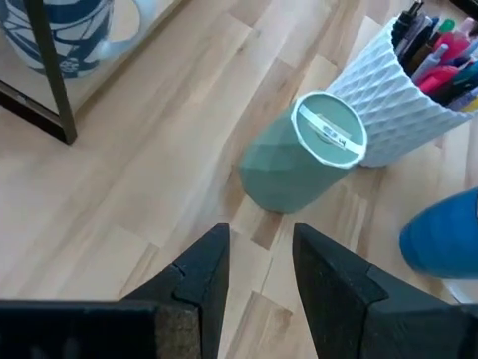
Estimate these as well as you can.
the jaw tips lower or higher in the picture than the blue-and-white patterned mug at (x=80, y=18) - lower
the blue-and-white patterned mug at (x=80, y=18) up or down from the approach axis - up
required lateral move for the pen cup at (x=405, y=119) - right
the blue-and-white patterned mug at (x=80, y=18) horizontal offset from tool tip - left: 10.7 centimeters
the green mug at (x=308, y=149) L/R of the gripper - right
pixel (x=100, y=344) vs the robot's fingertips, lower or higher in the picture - lower
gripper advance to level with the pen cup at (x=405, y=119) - 20.4 centimeters
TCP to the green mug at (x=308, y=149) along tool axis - 13.9 centimeters
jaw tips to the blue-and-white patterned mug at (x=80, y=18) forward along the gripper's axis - 12.3 centimeters
